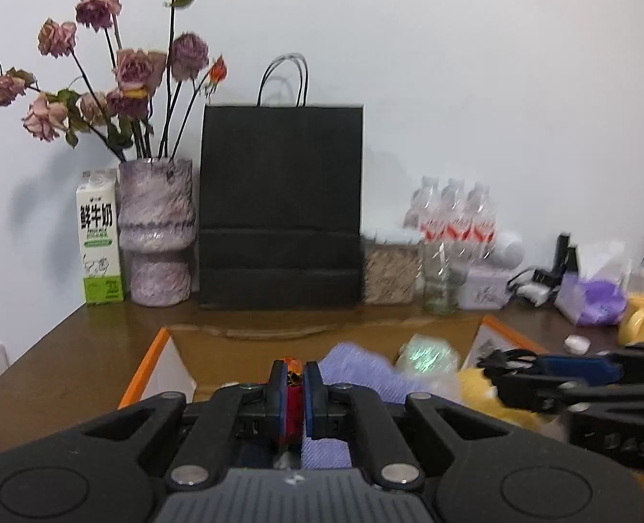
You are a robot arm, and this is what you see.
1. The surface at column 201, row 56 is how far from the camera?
Approx. 412 millimeters
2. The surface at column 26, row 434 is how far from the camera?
Approx. 205 millimeters
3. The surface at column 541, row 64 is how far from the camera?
Approx. 647 millimeters
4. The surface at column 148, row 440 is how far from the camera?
Approx. 64 millimeters
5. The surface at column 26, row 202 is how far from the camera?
Approx. 558 millimeters
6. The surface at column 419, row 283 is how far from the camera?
Approx. 616 millimeters
